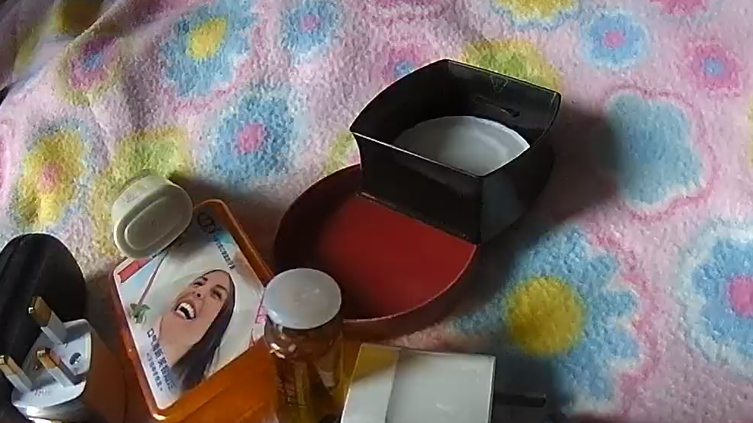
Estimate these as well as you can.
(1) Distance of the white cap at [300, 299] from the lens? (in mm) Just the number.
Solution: 141
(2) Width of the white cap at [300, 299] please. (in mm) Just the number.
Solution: 20
